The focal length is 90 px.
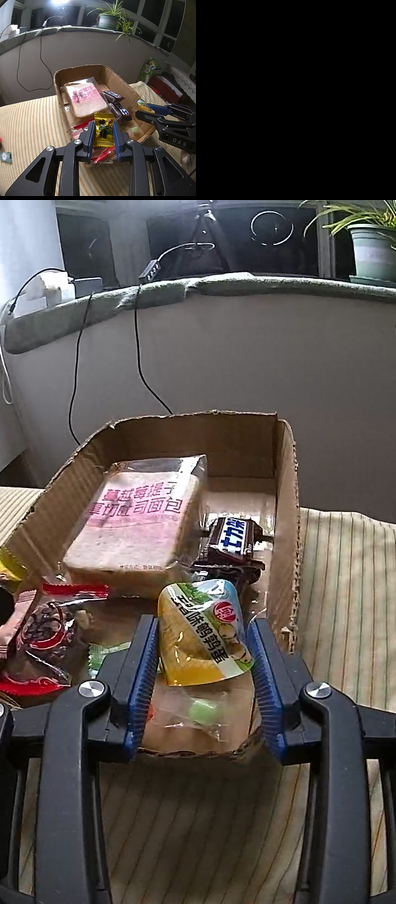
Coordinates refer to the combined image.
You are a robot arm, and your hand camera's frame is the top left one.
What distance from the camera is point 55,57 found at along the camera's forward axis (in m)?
0.450

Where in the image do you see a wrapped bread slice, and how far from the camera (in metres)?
(87, 101), 0.217 metres

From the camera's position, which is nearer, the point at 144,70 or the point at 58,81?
the point at 58,81

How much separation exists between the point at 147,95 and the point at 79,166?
0.327m

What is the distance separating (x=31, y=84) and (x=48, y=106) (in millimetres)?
384

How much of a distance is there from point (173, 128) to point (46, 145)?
228mm

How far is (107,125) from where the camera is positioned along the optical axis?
120 mm

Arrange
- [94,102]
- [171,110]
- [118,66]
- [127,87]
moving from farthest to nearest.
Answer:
[118,66], [127,87], [94,102], [171,110]

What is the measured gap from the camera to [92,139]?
0.294 ft

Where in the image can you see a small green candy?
(5, 156)

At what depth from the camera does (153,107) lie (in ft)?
0.540

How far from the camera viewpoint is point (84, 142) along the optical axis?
3.14 inches

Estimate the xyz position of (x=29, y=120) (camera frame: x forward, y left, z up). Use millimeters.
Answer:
(186, 178, -57)

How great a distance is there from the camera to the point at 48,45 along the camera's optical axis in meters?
0.382

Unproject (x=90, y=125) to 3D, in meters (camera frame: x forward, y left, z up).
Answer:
(0.111, 0.010, -0.034)

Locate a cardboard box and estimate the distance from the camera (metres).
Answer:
(56,84), 0.210 metres

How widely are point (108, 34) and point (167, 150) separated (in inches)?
24.57

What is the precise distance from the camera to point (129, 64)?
0.693 meters

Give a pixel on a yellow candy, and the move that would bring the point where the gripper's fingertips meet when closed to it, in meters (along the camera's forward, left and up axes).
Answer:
(103, 130), offset (-0.012, 0.001, -0.005)

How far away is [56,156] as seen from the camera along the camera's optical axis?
6.5 cm

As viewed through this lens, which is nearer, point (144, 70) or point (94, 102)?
point (94, 102)

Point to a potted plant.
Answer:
(108,19)
